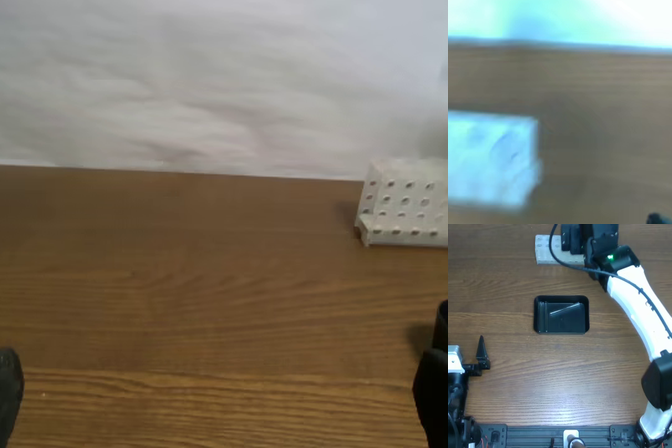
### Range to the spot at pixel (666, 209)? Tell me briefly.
I'd say 37.3 cm.

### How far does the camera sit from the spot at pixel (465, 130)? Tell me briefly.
Somewhere near 27.7 cm.

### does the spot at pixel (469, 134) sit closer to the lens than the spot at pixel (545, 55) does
Yes.

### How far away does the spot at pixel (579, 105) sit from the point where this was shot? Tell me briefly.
The depth is 40.9 cm.

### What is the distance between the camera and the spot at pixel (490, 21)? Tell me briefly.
Approximately 39.7 cm.

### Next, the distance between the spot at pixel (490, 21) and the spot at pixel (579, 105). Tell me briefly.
Looks like 13.4 cm.

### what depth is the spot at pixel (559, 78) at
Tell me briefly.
It's 42.1 cm away.

